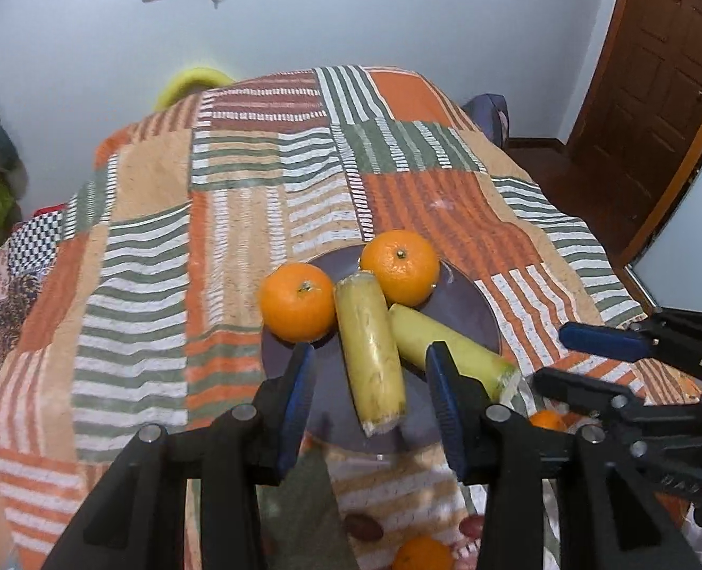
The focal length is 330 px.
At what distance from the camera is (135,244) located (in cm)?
32.2

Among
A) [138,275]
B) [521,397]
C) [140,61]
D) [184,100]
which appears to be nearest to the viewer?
[521,397]

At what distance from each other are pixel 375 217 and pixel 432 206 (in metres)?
0.074

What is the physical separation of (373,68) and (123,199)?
0.515 metres

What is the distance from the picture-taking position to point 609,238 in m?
1.297

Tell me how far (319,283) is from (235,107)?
0.346m

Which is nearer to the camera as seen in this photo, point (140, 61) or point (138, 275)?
point (138, 275)

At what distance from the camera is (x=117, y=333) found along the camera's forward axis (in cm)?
25.7

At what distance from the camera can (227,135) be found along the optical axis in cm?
38.3

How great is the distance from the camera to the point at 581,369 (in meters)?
0.242

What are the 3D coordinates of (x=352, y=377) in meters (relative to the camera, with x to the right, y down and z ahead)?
(0.000, 0.062, 0.213)

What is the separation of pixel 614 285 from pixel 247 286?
44.5 centimetres

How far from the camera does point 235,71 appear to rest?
94.0 cm

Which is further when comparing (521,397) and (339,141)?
(339,141)

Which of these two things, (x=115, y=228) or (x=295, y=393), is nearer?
(x=295, y=393)

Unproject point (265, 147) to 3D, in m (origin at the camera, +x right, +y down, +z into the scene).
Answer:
(-0.116, -0.181, 0.398)

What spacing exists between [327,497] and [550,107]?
2170 millimetres

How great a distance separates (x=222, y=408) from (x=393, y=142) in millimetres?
384

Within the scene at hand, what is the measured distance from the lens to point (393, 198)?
377mm

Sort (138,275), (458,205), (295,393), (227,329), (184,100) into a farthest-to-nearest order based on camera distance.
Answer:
(184,100) → (458,205) → (138,275) → (227,329) → (295,393)

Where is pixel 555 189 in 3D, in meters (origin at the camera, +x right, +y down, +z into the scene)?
(1.126, -0.523, 1.497)

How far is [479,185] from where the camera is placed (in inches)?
16.21

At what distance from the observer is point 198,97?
1.377ft
